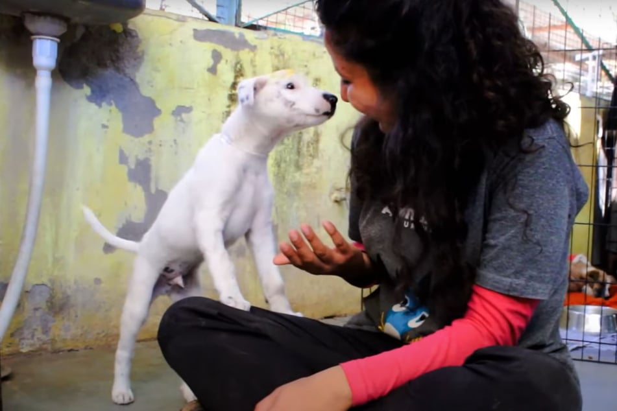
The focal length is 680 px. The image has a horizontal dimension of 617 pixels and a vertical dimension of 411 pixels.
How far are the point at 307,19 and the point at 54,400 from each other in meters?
1.15

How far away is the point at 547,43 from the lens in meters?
1.91

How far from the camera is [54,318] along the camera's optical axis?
65.3 inches

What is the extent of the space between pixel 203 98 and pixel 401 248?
96cm

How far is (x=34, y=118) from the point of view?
1587 millimetres

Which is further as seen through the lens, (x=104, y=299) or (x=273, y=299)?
(x=104, y=299)

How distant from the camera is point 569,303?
8.43ft

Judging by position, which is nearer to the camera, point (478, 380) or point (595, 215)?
point (478, 380)

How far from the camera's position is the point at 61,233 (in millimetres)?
1636

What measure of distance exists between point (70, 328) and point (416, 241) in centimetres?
110

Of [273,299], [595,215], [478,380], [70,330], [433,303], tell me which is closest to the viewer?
[478,380]

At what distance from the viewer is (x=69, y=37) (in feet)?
5.28

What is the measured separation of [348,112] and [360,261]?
1.04 metres

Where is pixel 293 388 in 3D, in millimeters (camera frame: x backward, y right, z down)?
(-755, -17, 205)

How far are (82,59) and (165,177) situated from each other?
13.6 inches

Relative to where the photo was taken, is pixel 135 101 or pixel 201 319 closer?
pixel 201 319

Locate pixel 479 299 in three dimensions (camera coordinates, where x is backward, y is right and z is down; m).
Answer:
(-0.80, 0.20, 0.11)

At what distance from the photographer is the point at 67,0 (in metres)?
1.38

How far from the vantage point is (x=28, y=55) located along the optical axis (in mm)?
1580

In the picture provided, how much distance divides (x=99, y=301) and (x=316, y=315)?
2.10 feet

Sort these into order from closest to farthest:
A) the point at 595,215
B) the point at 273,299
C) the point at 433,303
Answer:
the point at 433,303
the point at 273,299
the point at 595,215

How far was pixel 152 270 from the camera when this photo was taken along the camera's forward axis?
1411mm

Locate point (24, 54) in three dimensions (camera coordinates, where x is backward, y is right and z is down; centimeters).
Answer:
(-158, -66, -35)
